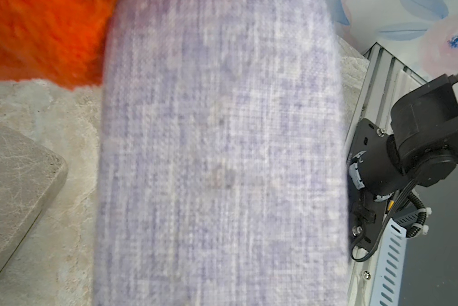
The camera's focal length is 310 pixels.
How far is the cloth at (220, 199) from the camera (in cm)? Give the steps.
Real span ≈ 5.4 cm
Edge pixels: (99, 199), (346, 201)
Span in pixels = √((346 - 99)² + (201 - 199)²) = 247 px
Distance = focal length × real span / span in pixels = 310 × 5.4 / 247 = 6.8 cm
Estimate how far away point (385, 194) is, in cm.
40.1
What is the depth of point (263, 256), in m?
0.064
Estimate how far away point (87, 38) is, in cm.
6.2
